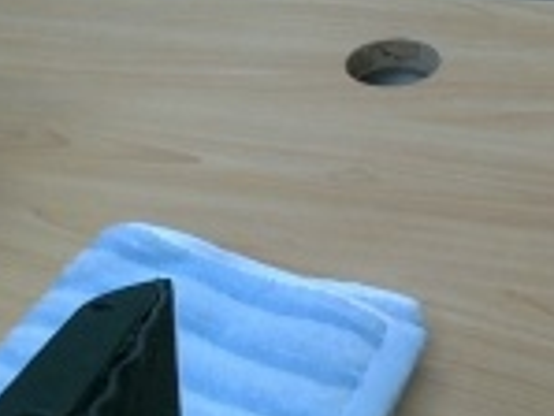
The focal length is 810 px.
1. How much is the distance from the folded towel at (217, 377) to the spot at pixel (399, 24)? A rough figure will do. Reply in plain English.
Approximately 272 mm.
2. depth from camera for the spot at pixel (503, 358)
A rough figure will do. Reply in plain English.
It's 262 mm away.
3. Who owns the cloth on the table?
The photo doesn't show who it belongs to, so I can't tell.
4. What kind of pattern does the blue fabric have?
Lighter and darker blue stripes
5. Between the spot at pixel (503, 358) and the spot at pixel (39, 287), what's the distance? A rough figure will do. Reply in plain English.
Around 180 mm.
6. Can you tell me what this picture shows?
A blue cloth lies on a light wood-grain surface with a round hole in it, and a dark gripper finger reaches in from the bottom left.
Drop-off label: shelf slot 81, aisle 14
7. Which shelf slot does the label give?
Slot 81
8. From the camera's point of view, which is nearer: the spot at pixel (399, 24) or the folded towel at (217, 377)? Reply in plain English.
Closer: the folded towel at (217, 377)
